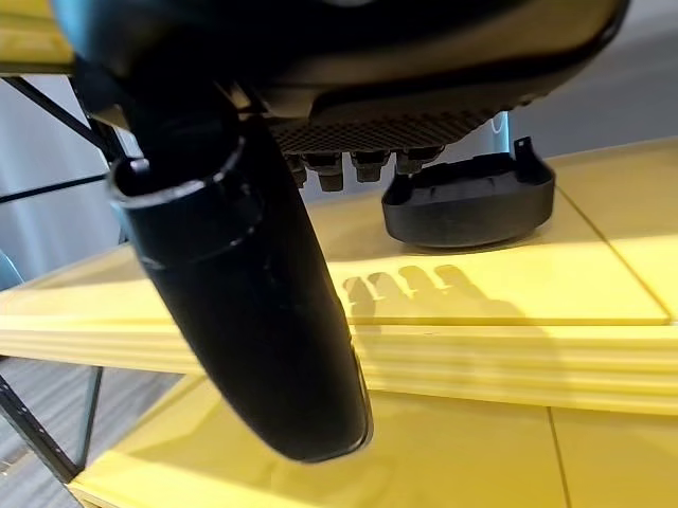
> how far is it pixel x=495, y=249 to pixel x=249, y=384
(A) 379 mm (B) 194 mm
B
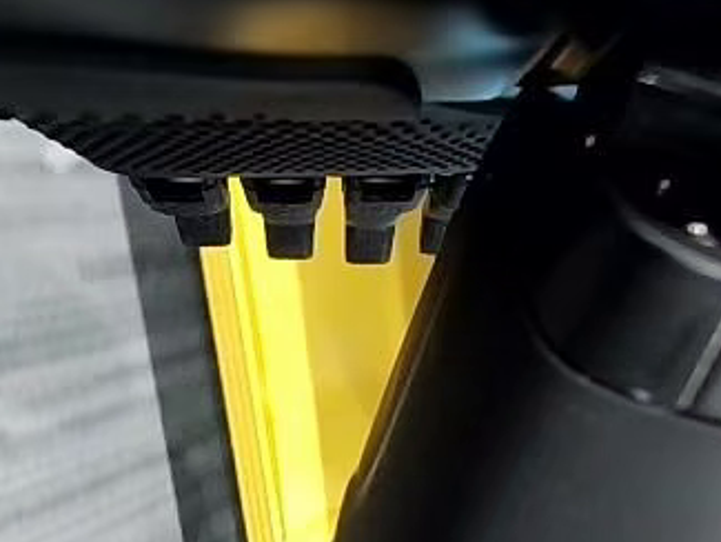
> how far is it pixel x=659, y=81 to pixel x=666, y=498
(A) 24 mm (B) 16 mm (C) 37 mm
C
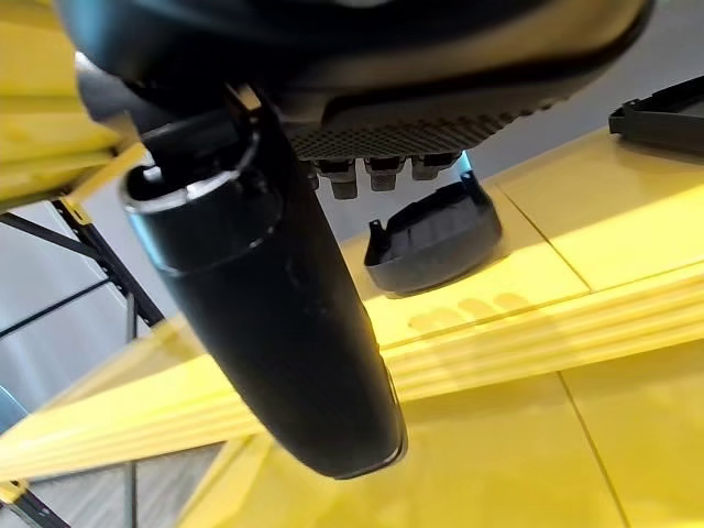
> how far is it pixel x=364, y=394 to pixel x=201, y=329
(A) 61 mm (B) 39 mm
B
